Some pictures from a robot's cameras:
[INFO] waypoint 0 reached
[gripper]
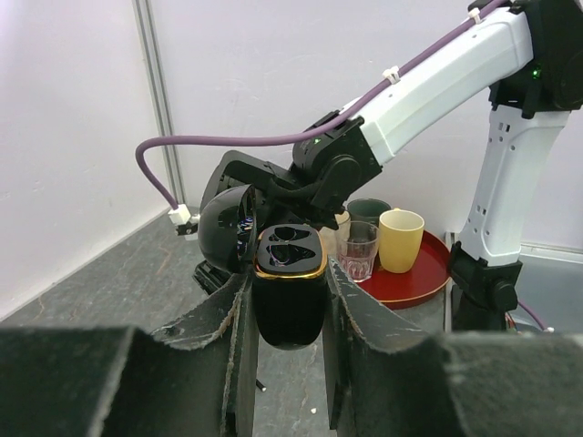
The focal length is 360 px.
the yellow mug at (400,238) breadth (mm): 75
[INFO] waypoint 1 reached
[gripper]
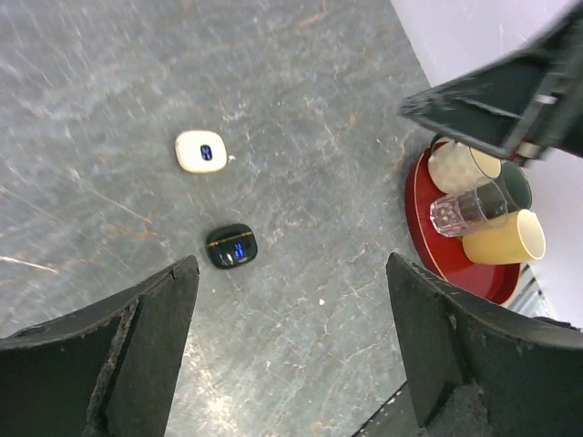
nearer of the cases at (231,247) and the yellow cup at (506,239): cases
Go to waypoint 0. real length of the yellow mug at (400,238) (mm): 119
